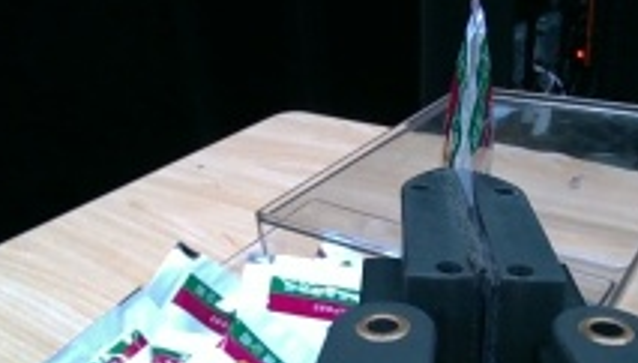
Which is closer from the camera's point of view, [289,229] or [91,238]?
[289,229]

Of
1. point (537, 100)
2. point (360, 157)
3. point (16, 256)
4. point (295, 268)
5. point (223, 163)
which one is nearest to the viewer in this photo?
point (295, 268)

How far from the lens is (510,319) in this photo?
0.249 ft

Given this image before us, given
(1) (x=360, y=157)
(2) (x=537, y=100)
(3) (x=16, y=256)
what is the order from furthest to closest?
(3) (x=16, y=256), (2) (x=537, y=100), (1) (x=360, y=157)

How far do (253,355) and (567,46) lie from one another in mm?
1852

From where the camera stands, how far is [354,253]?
0.861 ft

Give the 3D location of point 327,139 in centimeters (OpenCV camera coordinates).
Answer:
(1.1, -4.1, 65.2)

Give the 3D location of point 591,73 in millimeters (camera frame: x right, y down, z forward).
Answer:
(799, -317, 1830)

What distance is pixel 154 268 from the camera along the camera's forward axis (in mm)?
480

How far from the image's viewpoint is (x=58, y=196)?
1063mm

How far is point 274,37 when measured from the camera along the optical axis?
4.441ft

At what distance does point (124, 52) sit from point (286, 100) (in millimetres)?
394

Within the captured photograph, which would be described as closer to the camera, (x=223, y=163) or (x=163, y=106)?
(x=223, y=163)

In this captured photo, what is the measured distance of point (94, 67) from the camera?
106.4 centimetres

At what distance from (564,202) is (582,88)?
1.62 meters

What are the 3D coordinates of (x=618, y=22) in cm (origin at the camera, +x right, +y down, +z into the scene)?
(81.9, -43.5, 170.0)

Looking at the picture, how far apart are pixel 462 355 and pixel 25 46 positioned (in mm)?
1019

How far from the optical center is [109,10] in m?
1.07

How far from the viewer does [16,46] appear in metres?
0.97

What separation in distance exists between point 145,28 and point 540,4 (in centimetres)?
118.3

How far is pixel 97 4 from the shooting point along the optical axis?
105.1 cm

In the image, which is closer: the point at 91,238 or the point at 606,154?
the point at 606,154

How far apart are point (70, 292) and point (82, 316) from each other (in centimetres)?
3.3
